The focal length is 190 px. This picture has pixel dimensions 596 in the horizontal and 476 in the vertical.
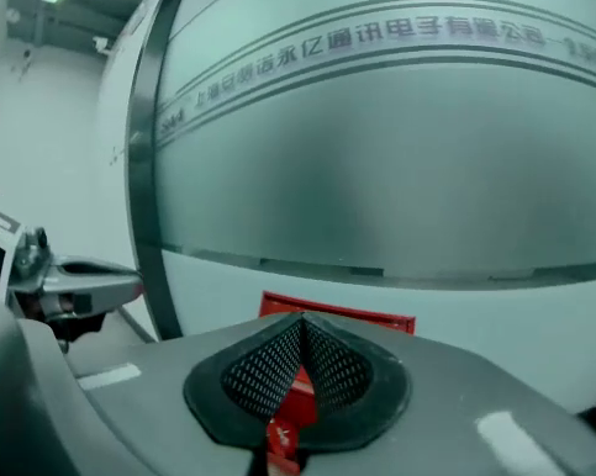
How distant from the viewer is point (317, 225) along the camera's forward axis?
39.4 cm

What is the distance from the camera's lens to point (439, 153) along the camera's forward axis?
259 mm

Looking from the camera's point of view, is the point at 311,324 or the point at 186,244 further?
the point at 186,244

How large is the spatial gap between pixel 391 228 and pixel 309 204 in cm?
17.6

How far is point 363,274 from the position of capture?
0.373m

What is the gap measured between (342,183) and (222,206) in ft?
1.136

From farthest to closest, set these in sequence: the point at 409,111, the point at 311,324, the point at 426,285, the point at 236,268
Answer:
1. the point at 236,268
2. the point at 426,285
3. the point at 409,111
4. the point at 311,324

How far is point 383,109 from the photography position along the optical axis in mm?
282

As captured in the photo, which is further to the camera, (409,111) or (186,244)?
(186,244)

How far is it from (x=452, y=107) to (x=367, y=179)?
0.214 m

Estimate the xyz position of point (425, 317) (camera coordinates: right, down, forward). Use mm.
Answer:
(260, 170, 328)

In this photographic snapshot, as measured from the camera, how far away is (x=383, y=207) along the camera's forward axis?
32.8cm

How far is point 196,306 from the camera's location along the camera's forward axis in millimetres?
695

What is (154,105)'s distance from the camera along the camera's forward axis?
2.021 ft

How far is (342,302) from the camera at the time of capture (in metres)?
0.404

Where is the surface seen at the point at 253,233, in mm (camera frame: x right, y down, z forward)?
(-116, -11, 479)

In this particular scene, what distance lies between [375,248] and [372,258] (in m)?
0.022

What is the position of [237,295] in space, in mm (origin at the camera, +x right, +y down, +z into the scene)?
(-187, 180, 558)

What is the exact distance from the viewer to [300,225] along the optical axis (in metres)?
0.413

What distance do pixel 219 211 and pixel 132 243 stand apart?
52.8 centimetres

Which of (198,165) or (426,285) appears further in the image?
(198,165)

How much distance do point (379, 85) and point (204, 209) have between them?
57.3 cm

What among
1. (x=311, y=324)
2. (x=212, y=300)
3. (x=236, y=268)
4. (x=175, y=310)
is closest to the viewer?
(x=311, y=324)
